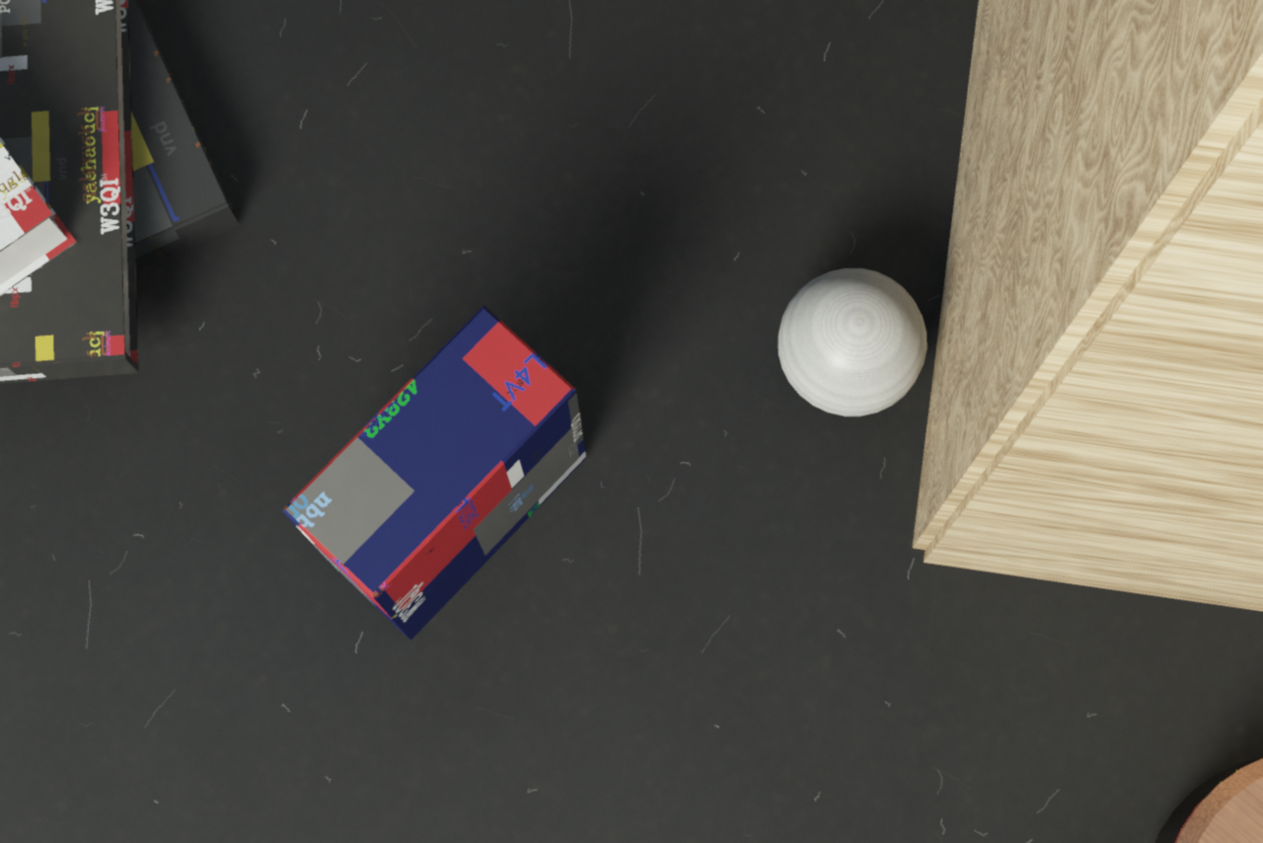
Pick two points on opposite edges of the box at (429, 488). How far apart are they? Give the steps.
Actual size ≈ 7.0 cm
Edges: (344, 577), (548, 365)
Size in the image = √((548 − 344)² + (577 − 365)²) = 294 px
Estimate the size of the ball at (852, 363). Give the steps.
Actual size ≈ 3.9 cm
Edges: (852, 268), (852, 415)
Size in the image = 415 − 268 = 147 px
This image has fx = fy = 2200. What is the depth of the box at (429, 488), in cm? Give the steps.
Depth = focal length × actual size ÷ size in the image = 2200 × 7.0 ÷ 294 = 52.4 cm
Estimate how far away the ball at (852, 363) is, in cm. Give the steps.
Depth = focal length × actual size ÷ size in the image = 2200 × 3.9 ÷ 147 = 58.4 cm
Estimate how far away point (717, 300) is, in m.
0.615
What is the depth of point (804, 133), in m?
0.626
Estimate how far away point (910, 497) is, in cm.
60.2
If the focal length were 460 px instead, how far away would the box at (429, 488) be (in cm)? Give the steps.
Depth = focal length × actual size ÷ size in the image = 460 × 7.0 ÷ 294 = 11.0 cm
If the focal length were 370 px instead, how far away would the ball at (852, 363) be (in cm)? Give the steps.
Depth = focal length × actual size ÷ size in the image = 370 × 3.9 ÷ 147 = 9.8 cm
